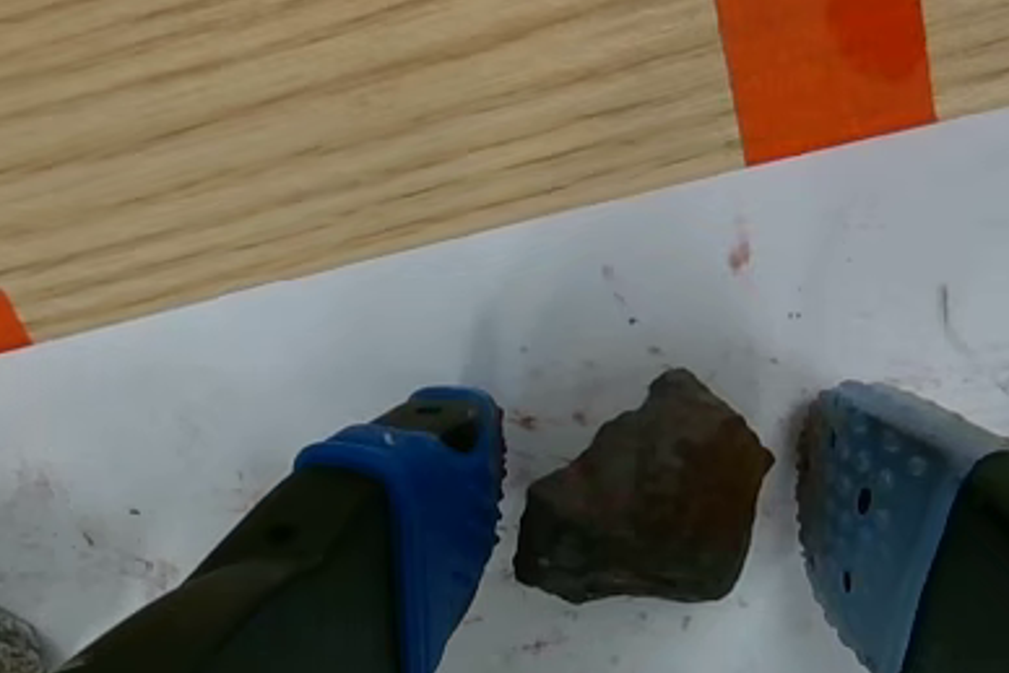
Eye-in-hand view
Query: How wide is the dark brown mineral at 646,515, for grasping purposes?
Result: 3.2 centimetres
